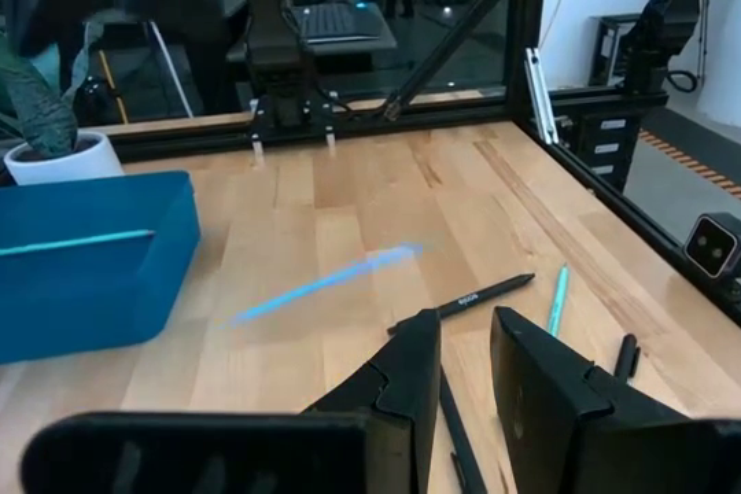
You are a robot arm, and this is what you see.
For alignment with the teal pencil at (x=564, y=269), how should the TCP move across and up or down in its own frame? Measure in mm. right by 117, down by 102
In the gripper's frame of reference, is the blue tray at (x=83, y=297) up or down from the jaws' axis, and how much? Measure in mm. down by 81
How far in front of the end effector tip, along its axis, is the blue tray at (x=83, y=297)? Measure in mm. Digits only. 184
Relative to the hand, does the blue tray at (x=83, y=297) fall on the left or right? left
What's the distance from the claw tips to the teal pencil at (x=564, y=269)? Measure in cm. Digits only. 32.7
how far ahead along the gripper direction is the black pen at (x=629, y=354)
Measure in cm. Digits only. 18.3
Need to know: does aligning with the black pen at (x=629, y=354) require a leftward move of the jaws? no
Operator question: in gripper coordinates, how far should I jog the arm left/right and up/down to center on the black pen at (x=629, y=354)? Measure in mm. right by 137, down by 126
